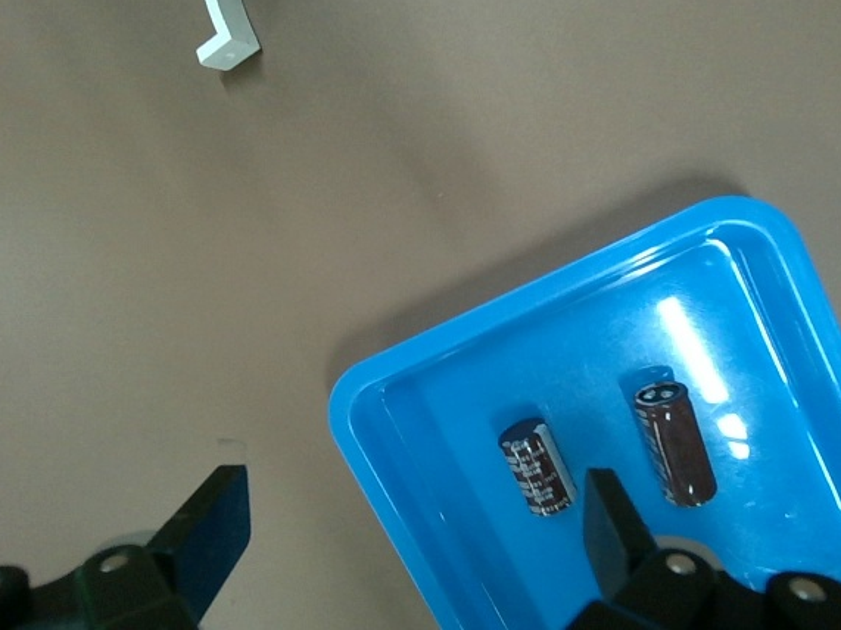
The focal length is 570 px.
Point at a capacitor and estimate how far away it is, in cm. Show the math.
Location: (536, 468)
Edges: (518, 423), (557, 510)
Span in the image = √((557 − 518)² + (510 − 423)²) = 95 px
Actual span ≈ 5.1 cm
Depth = focal length × actual span / span in the image = 570 × 5.1 / 95 = 30.6 cm
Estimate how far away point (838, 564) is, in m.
0.326
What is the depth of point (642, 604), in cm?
9.1
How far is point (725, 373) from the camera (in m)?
0.315
